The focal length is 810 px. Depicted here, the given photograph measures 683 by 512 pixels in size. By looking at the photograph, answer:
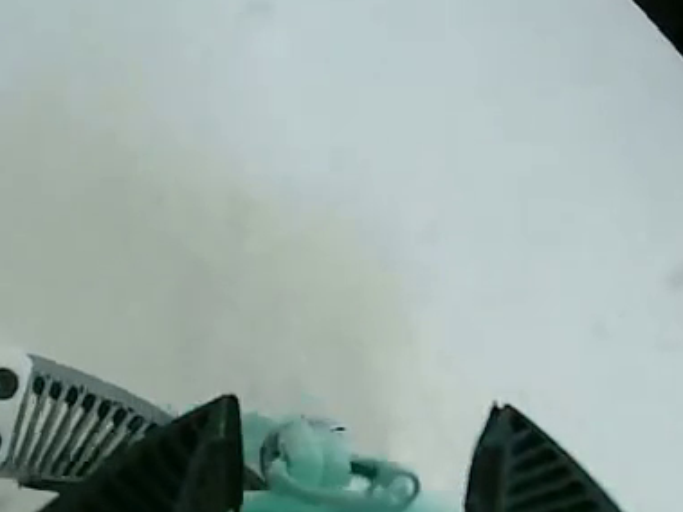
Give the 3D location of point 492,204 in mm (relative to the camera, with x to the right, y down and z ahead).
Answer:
(73, -25, 402)

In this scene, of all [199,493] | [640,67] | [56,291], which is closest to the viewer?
[199,493]

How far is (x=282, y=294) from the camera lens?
0.360 meters

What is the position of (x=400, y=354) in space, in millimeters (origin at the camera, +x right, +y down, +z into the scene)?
(26, 44, 361)

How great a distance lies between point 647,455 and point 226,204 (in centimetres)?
22.0

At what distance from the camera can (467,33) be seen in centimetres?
44.1

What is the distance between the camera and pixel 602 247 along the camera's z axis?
0.407 meters

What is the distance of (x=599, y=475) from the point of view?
1.187 ft

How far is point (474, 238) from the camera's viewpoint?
1.288 feet

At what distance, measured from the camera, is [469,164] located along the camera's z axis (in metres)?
0.409

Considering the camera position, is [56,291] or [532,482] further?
[56,291]

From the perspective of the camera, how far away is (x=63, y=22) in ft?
1.275

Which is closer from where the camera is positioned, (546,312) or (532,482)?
(532,482)

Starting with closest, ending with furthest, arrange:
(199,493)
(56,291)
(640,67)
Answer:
(199,493), (56,291), (640,67)

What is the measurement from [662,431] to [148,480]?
0.327m

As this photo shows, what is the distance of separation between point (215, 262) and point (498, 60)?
191mm

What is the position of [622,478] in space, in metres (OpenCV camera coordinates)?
(0.123, 0.098, 0.364)

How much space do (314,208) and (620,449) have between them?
17.5 cm

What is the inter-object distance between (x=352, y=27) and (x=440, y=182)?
96 mm

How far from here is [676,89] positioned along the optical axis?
1.495 feet

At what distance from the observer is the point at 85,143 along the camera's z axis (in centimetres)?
36.7

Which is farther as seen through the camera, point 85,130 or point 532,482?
point 85,130
